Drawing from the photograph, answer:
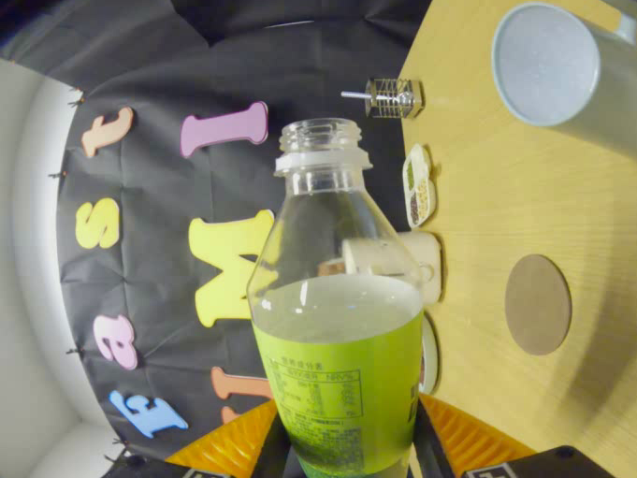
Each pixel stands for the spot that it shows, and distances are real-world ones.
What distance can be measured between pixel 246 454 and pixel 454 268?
1.366ft

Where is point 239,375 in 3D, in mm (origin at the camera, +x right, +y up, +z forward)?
(-244, -450, 783)

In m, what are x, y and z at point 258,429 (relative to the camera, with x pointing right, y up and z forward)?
(-0.026, -0.084, 0.093)

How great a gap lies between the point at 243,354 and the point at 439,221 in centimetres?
66.2

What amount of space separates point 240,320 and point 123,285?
44.9cm

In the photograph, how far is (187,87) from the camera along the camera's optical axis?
0.809 metres

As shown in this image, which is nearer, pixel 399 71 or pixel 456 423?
pixel 456 423

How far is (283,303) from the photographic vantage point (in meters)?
0.086

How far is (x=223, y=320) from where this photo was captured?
0.790 m

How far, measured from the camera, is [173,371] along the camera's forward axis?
2.671 feet

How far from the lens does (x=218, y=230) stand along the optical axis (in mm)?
792

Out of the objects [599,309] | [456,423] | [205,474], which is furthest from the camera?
[599,309]

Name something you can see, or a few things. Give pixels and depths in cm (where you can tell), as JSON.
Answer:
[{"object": "round brown coaster", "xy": [537, 304], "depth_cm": 20.8}, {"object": "clear plastic bottle", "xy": [338, 325]}, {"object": "pale grey cup", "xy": [592, 86]}]

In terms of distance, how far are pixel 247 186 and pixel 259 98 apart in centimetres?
30.9

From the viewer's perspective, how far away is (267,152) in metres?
0.769

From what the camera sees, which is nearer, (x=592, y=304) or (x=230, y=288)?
(x=592, y=304)

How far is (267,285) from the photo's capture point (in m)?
0.090

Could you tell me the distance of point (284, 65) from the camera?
0.761 meters
